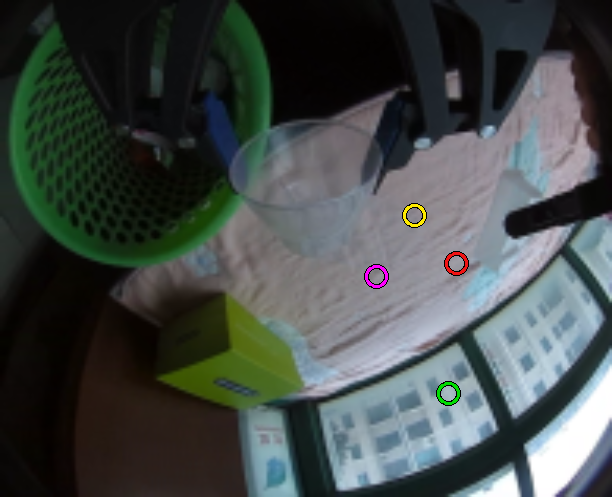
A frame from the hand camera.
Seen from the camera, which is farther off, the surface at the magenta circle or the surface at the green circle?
The surface at the green circle.
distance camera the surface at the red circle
Roughly 0.363 m.
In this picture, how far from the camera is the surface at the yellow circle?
Roughly 0.270 m.
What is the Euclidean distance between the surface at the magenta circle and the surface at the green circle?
Roughly 0.583 m.
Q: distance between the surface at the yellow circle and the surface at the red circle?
Roughly 0.181 m.
